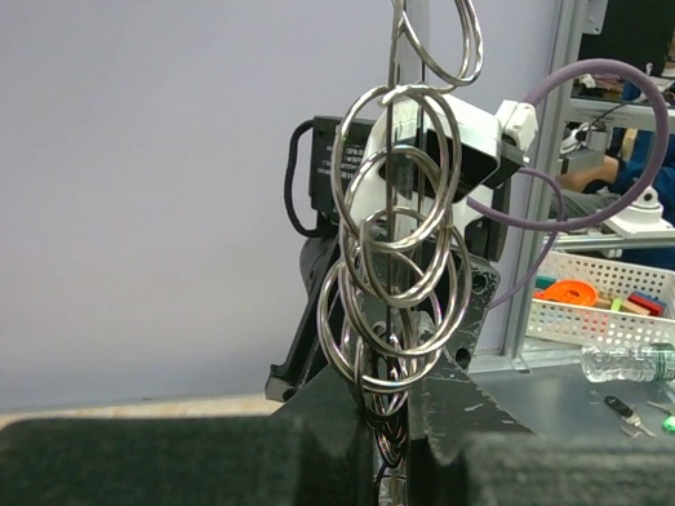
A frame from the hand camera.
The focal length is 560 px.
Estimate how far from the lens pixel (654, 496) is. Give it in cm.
3.1

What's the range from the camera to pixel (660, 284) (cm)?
103.5

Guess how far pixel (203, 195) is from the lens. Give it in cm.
78.5

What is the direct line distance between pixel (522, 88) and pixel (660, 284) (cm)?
54.9

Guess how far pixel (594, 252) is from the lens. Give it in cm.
129.4

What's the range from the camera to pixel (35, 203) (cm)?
76.8

